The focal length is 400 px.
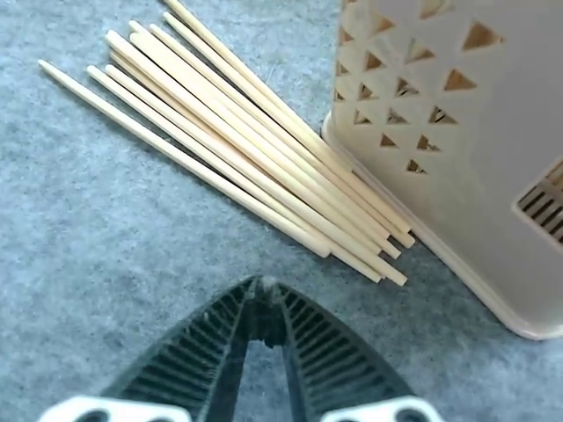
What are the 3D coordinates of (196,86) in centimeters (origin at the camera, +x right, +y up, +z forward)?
(-5.2, 6.8, 21.6)

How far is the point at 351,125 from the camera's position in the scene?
0.178 meters

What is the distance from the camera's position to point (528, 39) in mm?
91

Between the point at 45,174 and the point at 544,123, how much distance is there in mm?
205

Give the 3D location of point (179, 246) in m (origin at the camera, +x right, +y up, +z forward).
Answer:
(-0.050, -0.016, 0.177)

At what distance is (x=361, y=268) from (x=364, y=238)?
1.4 cm

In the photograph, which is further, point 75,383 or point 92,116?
point 92,116

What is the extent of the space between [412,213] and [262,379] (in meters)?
0.095

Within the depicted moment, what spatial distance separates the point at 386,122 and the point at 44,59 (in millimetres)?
199

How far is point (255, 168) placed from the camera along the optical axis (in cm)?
19.1

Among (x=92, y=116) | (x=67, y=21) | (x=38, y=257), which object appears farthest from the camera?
(x=67, y=21)

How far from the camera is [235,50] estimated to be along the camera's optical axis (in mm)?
233

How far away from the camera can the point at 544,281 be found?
0.136m

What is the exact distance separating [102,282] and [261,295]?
85 millimetres

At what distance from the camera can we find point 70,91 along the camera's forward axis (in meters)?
0.216

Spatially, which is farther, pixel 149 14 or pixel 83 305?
pixel 149 14

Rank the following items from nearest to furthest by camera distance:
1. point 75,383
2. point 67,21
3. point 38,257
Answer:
point 75,383 < point 38,257 < point 67,21

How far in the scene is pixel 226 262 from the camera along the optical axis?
0.174 m

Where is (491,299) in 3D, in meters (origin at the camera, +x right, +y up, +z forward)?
(0.083, -0.037, 0.165)

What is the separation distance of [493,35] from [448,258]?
101mm

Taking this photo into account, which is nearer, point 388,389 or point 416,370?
point 388,389

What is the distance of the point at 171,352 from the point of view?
0.091 metres

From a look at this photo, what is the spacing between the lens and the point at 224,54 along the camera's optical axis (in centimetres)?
22.5
